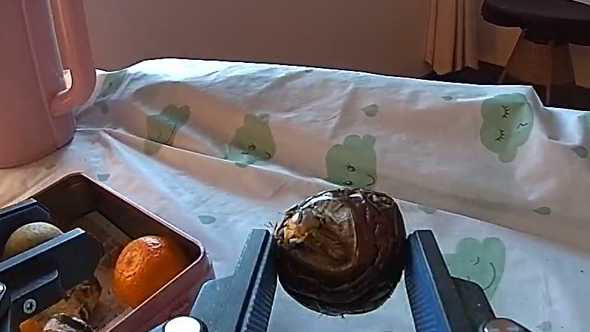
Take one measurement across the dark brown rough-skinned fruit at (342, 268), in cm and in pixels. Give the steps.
Physical size ≈ 3.4 cm
Edges: (337, 188), (345, 315)
Size in pixels = √((345 − 337)² + (315 − 188)²) = 127 px
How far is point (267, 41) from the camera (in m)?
1.579
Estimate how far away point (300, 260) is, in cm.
11.1
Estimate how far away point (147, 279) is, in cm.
21.9
